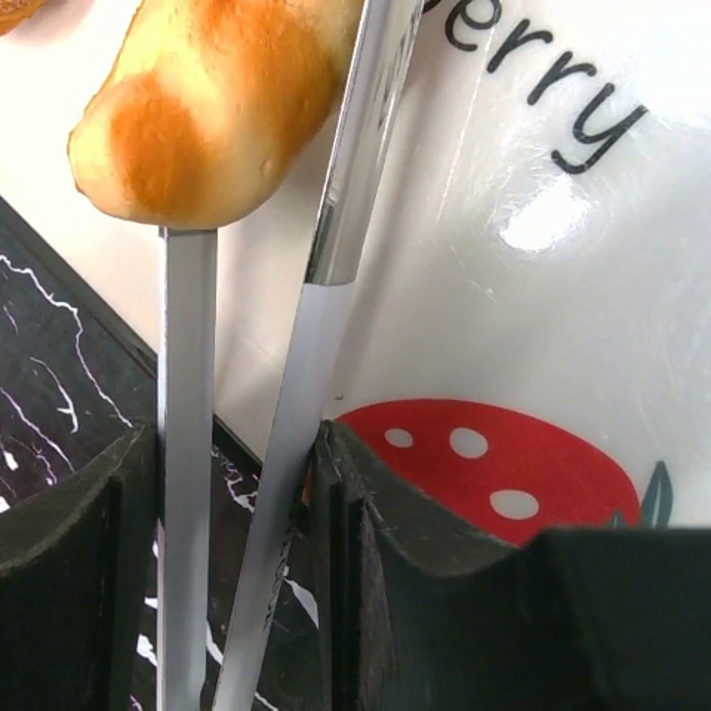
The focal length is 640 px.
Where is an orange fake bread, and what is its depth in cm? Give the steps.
Position in the image: (208, 110)
Opposite edges: (83, 114), (329, 114)
Size in pixels = 329 - 83 = 246 px
Physical size ~ 4.3 cm
Distance = focal length * physical size / size in pixels = 640 * 4.3 / 246 = 11.2 cm
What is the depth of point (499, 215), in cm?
12.7
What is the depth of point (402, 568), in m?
0.065
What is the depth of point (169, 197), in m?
0.106
